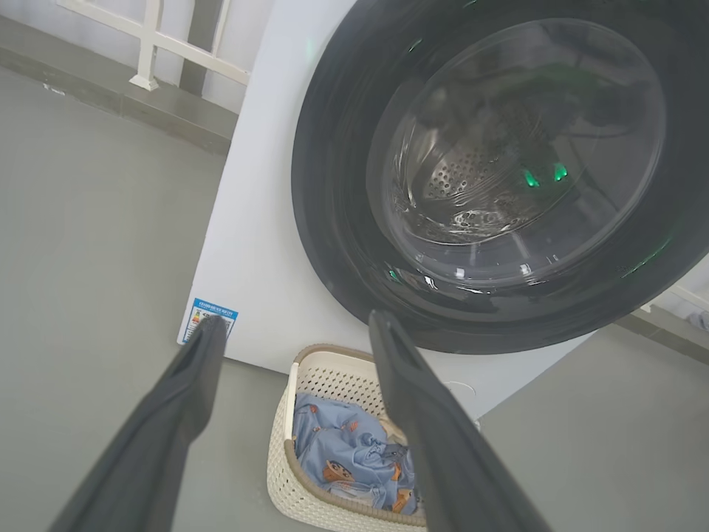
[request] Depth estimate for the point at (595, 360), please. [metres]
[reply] 1.274
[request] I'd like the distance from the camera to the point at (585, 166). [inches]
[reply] 17.8
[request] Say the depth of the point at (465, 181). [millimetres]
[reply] 472
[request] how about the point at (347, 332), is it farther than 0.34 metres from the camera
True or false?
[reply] true
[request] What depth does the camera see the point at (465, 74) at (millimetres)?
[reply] 364
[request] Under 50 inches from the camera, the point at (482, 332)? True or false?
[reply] true
